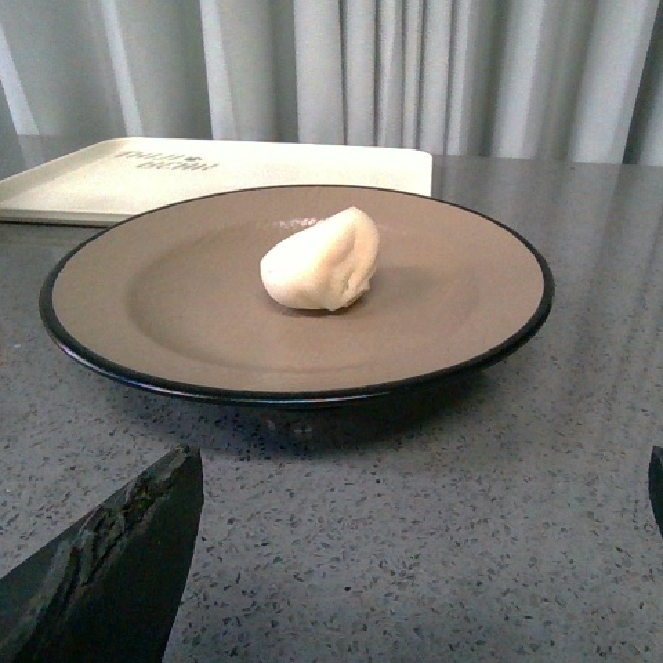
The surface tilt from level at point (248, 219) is 38°.
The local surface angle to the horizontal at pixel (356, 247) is 76°.
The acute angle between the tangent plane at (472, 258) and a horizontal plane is 37°.
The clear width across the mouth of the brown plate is 0.201m.
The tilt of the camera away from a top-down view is 61°.
